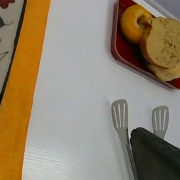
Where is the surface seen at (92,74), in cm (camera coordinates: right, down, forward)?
(0.4, -2.9, 49.3)

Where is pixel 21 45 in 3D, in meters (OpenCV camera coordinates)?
(-0.107, -0.070, 0.400)

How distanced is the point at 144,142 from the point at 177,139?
0.53 meters

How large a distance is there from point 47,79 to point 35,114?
0.214 feet

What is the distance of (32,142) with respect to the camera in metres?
0.38

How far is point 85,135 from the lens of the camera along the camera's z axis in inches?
17.51

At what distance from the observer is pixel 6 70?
363 millimetres

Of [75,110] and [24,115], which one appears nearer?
[24,115]

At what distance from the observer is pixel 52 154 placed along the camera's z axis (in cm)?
39.5

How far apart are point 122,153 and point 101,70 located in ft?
0.54

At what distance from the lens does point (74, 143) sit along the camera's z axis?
426 mm

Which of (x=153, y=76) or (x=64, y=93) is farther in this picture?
(x=153, y=76)

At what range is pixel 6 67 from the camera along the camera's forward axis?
0.36m

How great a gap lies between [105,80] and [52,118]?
0.489 ft

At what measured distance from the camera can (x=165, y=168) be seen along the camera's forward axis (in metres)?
0.10

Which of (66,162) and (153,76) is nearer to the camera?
(66,162)

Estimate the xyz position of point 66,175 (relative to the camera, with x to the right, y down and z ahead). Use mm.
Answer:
(-38, 136, 400)

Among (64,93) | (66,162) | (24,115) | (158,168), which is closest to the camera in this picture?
(158,168)

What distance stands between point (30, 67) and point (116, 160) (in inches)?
9.09

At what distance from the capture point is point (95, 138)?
0.46 m

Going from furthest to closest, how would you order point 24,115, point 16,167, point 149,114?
point 149,114, point 24,115, point 16,167

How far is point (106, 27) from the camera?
1.818 ft

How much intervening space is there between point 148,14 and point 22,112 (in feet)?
1.22
